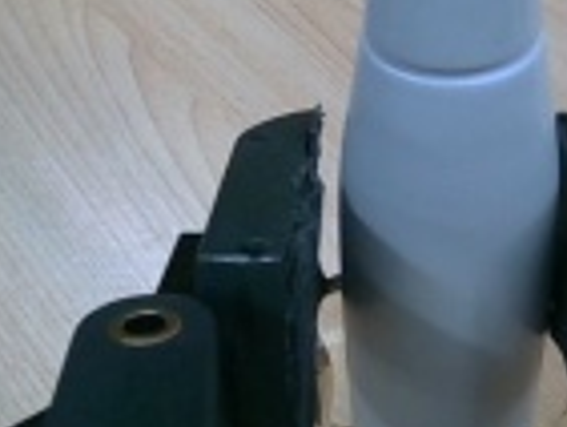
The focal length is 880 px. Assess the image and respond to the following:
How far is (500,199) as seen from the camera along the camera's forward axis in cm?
8.4

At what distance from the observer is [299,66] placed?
10.13 inches

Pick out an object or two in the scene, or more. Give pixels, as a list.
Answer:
- white utensil handle (448, 26)

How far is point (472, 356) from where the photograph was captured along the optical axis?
91mm

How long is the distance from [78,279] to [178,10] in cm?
9.1

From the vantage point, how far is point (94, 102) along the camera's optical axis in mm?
255

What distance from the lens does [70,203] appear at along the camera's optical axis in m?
0.24

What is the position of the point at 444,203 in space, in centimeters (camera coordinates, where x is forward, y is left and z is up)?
(8.3, -1.6, 0.1)

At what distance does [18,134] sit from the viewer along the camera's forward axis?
25.1cm

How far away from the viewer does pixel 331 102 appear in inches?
9.86

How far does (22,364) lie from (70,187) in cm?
4.9

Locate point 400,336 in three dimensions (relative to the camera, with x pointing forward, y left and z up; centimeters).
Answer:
(9.2, -1.2, -1.3)

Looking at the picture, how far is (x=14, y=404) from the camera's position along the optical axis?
0.21m
